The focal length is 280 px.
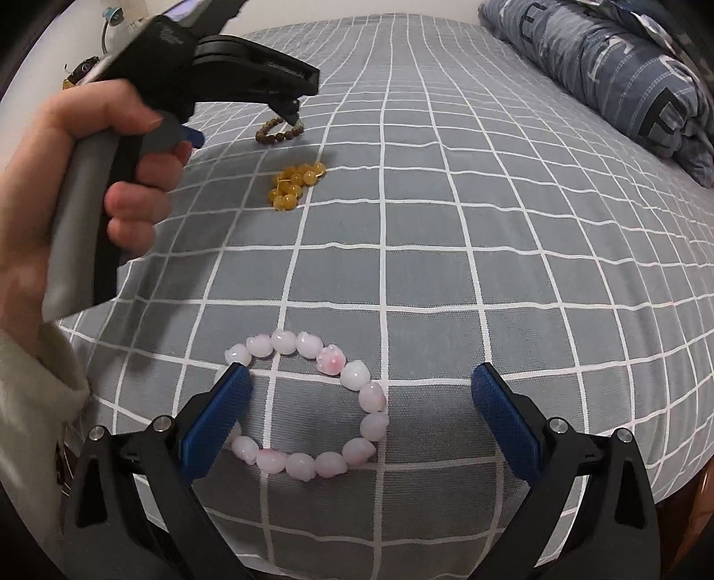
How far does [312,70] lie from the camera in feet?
0.43

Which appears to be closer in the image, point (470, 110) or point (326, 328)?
point (326, 328)

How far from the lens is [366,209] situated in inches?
6.57

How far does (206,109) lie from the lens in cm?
33.8

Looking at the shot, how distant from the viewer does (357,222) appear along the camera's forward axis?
16.1cm

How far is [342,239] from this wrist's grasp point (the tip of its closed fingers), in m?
0.07

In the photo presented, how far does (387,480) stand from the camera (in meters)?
0.09

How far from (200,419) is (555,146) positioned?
344mm

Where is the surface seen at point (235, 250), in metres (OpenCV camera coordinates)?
(-0.079, -0.025, 0.155)

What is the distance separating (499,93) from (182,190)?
43.8cm

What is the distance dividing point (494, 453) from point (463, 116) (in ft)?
0.97

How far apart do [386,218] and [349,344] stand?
0.08 metres

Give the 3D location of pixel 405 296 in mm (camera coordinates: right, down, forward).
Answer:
(20, 3, 135)

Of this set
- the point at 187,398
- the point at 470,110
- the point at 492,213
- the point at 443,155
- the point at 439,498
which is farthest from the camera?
the point at 470,110

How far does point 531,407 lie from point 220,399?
0.10 m

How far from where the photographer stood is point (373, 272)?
0.469 feet

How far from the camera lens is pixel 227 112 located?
0.982 feet

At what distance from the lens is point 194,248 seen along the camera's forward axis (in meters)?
0.16

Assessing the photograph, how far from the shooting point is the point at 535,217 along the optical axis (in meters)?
0.16

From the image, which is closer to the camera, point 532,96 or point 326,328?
point 326,328

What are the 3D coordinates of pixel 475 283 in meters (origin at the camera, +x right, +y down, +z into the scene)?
(0.058, -0.004, 0.136)

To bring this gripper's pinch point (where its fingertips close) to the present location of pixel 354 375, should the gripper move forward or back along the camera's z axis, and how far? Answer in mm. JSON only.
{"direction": "back", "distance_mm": 20}

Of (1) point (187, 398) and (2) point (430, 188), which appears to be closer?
(1) point (187, 398)

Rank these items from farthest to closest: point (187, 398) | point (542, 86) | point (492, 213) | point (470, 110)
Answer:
point (542, 86), point (470, 110), point (492, 213), point (187, 398)

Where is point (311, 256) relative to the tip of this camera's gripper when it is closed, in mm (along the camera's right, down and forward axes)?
(-30, -56, 21)

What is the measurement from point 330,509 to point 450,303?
110 millimetres

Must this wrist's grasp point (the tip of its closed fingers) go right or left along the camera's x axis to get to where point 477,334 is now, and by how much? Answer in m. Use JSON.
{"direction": "right", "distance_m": 0.052}
